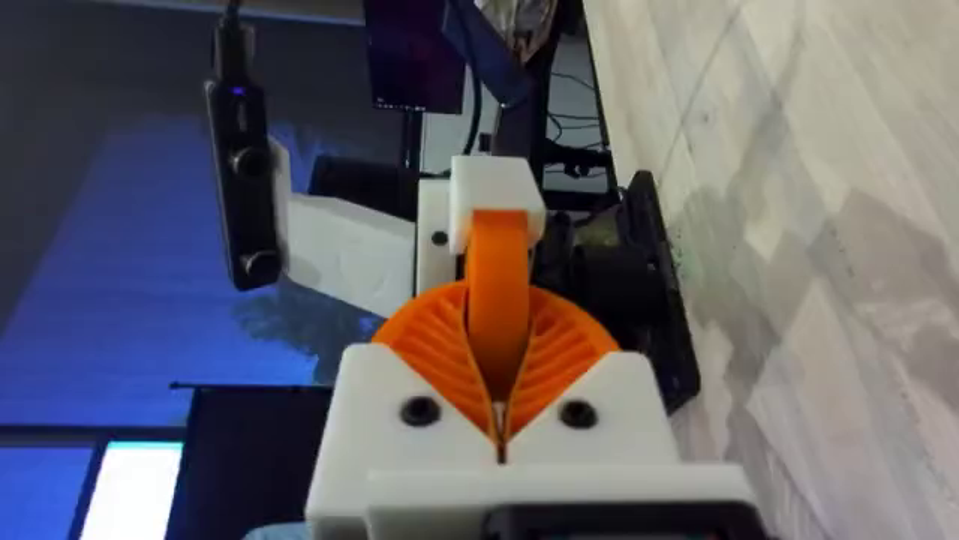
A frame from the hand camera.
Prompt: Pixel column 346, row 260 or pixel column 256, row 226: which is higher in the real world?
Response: pixel column 256, row 226

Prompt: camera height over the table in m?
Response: 0.197

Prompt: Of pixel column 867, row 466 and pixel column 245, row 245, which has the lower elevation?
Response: pixel column 867, row 466

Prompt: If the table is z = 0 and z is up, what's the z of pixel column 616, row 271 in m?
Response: 0.050

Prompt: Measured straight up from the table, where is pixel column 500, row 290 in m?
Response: 0.179

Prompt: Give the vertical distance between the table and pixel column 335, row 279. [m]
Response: 0.241

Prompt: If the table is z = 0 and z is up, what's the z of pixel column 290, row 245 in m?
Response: 0.269

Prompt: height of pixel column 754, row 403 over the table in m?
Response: 0.000

